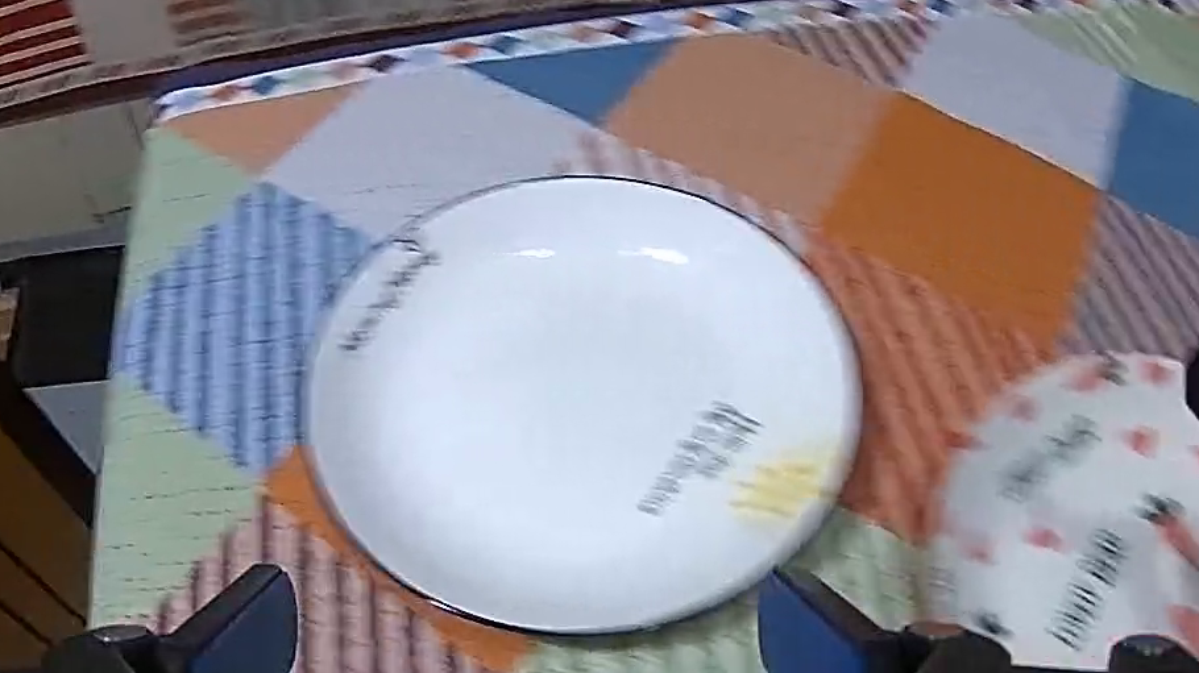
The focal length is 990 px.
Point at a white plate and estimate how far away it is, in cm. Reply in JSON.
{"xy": [581, 404], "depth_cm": 37.4}
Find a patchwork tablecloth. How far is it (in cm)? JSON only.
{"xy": [967, 161], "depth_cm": 45.5}
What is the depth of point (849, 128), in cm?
47.4
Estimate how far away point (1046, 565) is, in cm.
29.9
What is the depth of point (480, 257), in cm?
40.7
